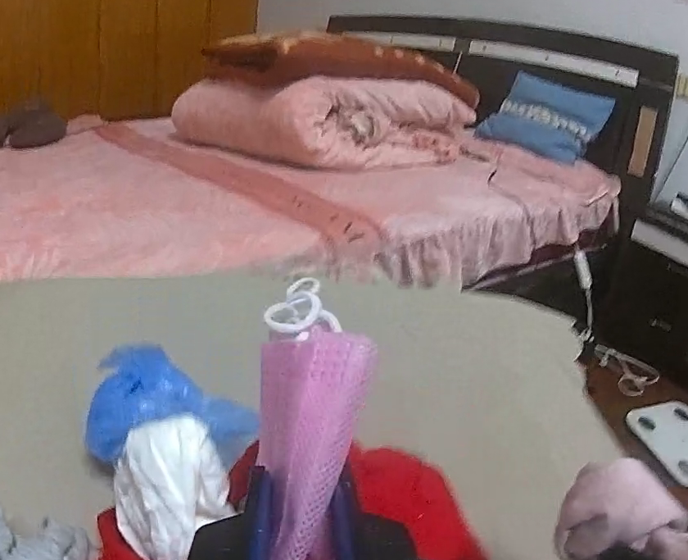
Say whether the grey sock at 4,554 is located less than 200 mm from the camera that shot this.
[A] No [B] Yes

B

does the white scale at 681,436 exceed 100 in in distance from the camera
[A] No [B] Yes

A

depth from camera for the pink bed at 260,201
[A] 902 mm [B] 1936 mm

A

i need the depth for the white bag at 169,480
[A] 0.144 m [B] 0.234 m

A

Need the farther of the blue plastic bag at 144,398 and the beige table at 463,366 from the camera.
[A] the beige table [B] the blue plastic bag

A

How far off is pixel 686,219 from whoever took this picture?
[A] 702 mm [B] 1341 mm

B

